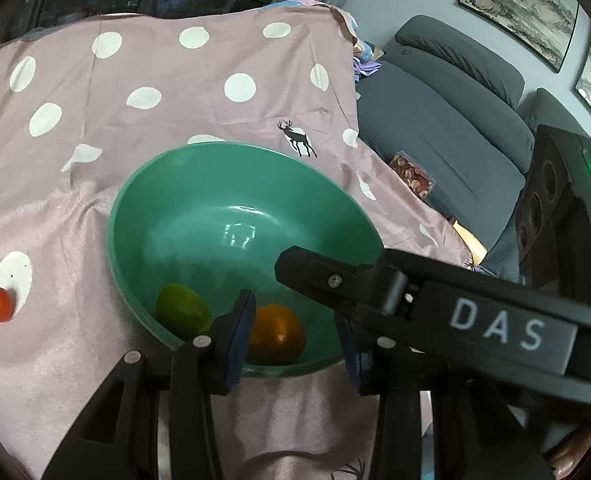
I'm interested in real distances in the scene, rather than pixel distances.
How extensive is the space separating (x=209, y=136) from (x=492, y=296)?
0.41 metres

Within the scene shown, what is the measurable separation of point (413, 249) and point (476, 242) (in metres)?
0.27

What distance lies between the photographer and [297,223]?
261 mm

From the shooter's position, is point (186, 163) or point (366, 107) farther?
point (366, 107)

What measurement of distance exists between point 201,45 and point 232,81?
125mm

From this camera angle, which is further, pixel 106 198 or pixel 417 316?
pixel 106 198

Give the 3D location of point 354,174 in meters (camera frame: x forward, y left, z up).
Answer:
(0.460, -0.117, 0.131)

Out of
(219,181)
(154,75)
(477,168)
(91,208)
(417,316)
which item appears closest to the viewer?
(417,316)

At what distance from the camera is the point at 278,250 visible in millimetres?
245

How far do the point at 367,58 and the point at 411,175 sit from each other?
0.44 metres

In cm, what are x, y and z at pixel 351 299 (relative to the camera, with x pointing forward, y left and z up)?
(7.8, -1.9, -2.0)

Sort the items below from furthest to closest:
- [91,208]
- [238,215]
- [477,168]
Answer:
[477,168] > [238,215] > [91,208]

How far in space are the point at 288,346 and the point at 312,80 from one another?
1.753ft

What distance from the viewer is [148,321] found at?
3.48 inches

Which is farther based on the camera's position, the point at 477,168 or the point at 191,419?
the point at 477,168

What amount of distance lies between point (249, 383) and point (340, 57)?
65.7 centimetres

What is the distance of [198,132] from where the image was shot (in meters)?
0.35

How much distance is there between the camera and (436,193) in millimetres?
527

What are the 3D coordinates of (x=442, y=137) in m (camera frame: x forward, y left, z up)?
(0.548, -0.415, 0.290)

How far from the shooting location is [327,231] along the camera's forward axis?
246mm

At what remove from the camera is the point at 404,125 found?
22.05 inches

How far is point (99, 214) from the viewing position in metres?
0.16

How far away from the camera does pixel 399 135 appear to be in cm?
55.3
